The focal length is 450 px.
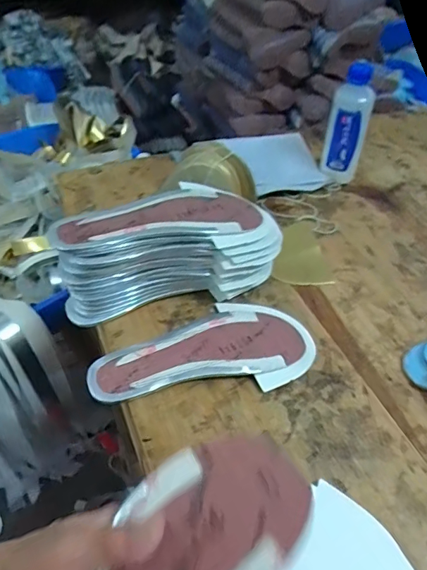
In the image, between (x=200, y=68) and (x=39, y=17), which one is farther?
(x=39, y=17)

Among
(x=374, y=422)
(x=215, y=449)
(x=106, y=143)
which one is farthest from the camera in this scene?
(x=106, y=143)

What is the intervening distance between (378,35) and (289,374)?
5.844 ft

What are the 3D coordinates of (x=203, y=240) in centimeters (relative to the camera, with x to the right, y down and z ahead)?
(-1.0, -4.7, 48.2)

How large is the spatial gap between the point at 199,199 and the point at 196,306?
0.409 feet

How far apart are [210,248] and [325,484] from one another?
25.7 centimetres

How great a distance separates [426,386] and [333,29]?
5.114 ft

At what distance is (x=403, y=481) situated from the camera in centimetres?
40.0

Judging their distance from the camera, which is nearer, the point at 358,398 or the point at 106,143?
the point at 358,398

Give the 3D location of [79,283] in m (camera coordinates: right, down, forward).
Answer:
(-0.142, -0.002, 0.475)

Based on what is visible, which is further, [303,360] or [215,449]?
[303,360]

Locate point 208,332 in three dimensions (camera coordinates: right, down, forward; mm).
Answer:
(-6, 52, 487)

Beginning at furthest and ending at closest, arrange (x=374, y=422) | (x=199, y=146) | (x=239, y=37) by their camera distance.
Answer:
1. (x=239, y=37)
2. (x=199, y=146)
3. (x=374, y=422)

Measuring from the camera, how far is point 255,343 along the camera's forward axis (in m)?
0.482

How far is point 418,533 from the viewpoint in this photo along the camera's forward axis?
37.1cm

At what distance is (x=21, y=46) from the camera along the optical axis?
210.9cm

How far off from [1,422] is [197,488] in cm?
49.6

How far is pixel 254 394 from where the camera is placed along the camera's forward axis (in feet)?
1.492

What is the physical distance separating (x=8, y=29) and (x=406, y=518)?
2543 millimetres

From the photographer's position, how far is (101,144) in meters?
0.924

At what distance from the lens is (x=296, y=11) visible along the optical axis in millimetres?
1566

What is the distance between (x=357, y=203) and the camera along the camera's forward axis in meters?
0.691

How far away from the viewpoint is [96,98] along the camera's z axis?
1.554 meters
